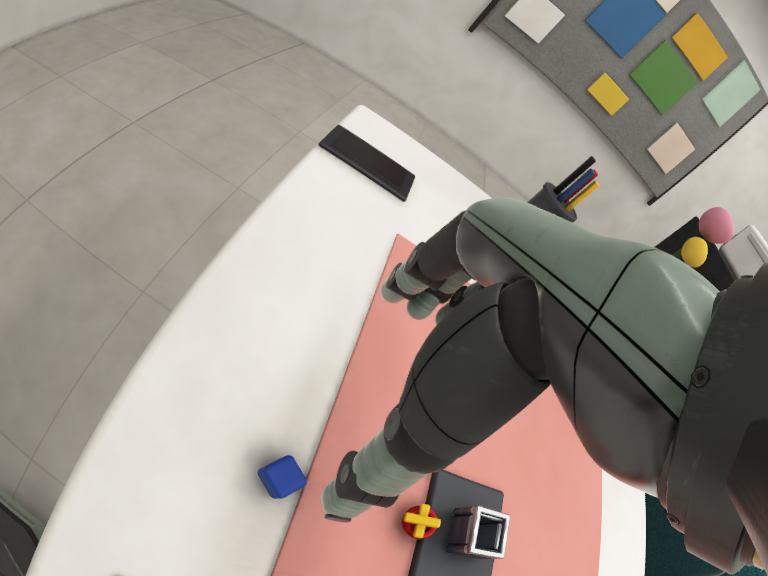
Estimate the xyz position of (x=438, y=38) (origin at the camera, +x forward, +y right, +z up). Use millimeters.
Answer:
(2234, 394, 1806)

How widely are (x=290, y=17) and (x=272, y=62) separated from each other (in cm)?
70.3

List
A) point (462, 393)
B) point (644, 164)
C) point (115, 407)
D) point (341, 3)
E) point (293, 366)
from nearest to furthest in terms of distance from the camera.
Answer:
point (462, 393) → point (115, 407) → point (293, 366) → point (341, 3) → point (644, 164)

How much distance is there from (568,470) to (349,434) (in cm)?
32.4

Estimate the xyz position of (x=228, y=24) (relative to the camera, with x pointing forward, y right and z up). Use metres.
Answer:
(2.069, -1.145, 1.940)

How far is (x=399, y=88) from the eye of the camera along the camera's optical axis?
2.588m

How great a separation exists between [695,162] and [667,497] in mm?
3402

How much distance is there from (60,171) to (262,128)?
3.211ft

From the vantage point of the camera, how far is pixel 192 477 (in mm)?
213

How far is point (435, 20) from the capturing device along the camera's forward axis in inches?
84.27

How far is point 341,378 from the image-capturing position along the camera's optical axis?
1.062 ft

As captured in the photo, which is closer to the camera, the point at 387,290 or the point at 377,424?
the point at 387,290

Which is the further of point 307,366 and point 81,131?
point 81,131

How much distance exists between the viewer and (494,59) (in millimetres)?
2241

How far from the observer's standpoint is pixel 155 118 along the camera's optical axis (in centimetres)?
130.2

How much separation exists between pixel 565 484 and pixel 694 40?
2.986 m

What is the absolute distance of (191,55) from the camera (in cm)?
166.1

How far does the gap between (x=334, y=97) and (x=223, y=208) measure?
132.6 centimetres

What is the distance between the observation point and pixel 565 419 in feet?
1.514

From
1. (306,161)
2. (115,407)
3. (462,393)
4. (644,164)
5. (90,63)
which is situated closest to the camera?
(462,393)

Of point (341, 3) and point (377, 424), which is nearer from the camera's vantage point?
point (377, 424)

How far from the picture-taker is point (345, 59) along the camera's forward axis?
2501 millimetres

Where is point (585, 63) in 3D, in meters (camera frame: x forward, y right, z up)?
(1.977, 1.405, 1.565)
